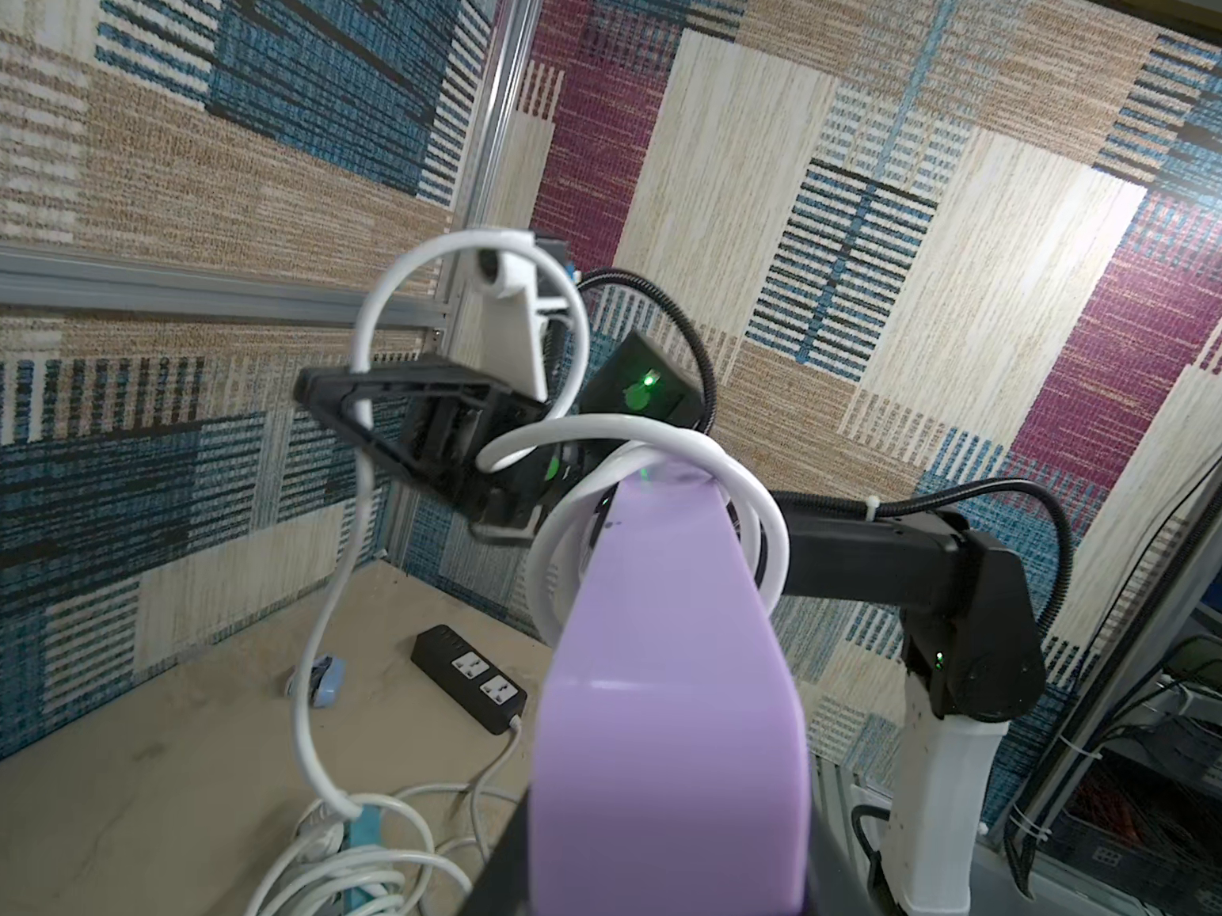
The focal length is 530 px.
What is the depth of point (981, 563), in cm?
36.7
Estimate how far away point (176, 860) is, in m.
0.40
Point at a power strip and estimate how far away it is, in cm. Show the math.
Location: (446, 658)
Edge pixels: (420, 634), (513, 716)
Size in pixels = sqrt((513 - 420)**2 + (716 - 634)**2) = 124 px
Physical size ~ 15.8 cm
Distance = focal length * physical size / size in pixels = 530 * 15.8 / 124 = 67.5 cm
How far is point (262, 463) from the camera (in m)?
0.58
